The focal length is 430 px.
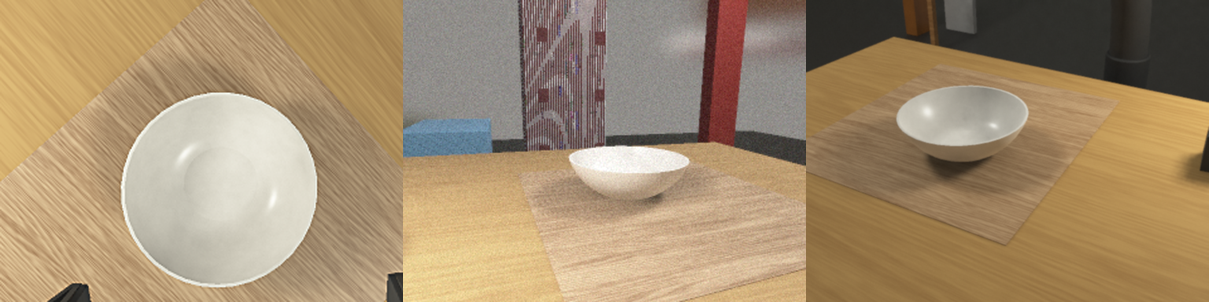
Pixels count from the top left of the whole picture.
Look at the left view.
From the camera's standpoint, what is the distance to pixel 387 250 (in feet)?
1.548

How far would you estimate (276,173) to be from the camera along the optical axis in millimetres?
460

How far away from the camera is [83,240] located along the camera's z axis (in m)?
0.480

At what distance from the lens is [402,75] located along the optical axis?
1.529 feet

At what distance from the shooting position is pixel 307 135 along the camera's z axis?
470 millimetres

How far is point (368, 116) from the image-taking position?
469mm
